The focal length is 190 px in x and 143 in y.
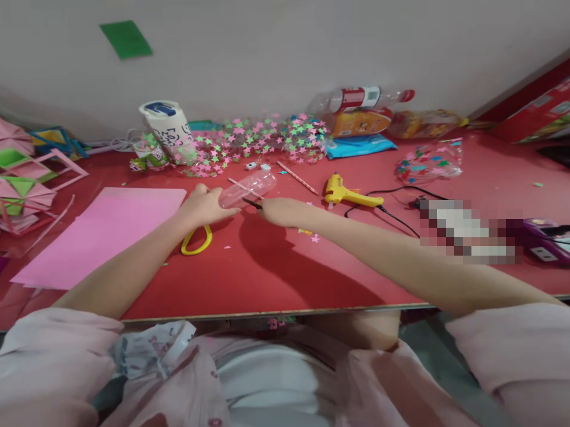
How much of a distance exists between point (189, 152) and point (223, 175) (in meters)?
0.11

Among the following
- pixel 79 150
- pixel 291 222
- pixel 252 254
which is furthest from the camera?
pixel 79 150

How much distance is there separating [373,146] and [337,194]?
0.27 metres

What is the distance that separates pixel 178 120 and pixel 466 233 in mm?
652

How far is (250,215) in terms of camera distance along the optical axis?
393 millimetres

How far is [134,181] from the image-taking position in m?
0.43

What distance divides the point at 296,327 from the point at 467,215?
46.1 centimetres

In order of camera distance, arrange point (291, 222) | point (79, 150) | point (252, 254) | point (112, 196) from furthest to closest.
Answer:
point (79, 150)
point (112, 196)
point (252, 254)
point (291, 222)

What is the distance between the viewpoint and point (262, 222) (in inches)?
15.31

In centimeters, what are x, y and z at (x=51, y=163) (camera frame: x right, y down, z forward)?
(-66.1, -19.0, 40.5)

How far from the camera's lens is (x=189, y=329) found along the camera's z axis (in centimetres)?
23.5

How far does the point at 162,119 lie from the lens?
0.35m

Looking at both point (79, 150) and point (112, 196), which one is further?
point (79, 150)

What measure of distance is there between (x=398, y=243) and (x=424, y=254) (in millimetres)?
23

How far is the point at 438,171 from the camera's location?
18.20 inches

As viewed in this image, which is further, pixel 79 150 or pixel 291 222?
pixel 79 150

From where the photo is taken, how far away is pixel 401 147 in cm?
60.6

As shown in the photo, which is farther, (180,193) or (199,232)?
(180,193)

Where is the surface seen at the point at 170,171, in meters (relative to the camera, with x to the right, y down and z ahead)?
(-0.313, -0.152, 0.460)

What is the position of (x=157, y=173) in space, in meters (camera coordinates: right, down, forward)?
(-0.348, -0.145, 0.450)

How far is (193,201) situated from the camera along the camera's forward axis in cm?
30.3

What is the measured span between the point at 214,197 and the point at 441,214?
0.46m

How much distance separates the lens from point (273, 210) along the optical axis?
0.31m
